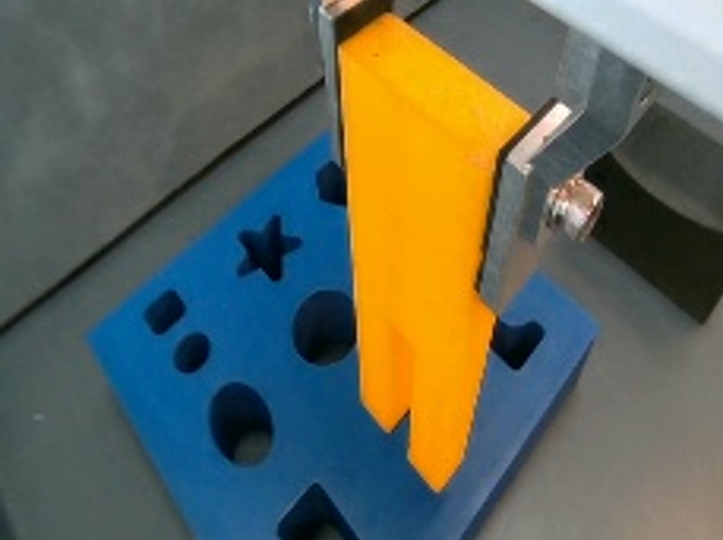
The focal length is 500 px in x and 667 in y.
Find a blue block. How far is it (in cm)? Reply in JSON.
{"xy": [241, 345], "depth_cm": 30.1}
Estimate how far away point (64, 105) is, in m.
0.379
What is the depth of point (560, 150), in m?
0.102
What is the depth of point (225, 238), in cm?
34.0
